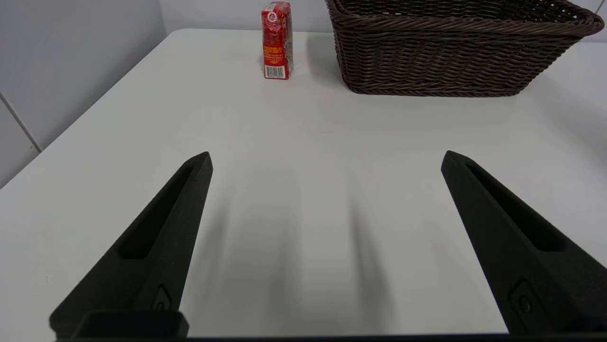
Checking: how far is the small red box-shaped milk carton located at (276,40) from my camera right now?
Answer:
Close to 38.8 centimetres.
Relative to the camera, is pixel (213,259) farther off than pixel (83,165)? Write 1 for yes and 0 for no.
Answer:
0
More than 13 centimetres between the camera and pixel (90,165)? Write 1 for yes and 0 for no.
Answer:
1
What depth would a depth sensor at the camera report for pixel (132,300)?
Answer:
Around 6.3 centimetres.
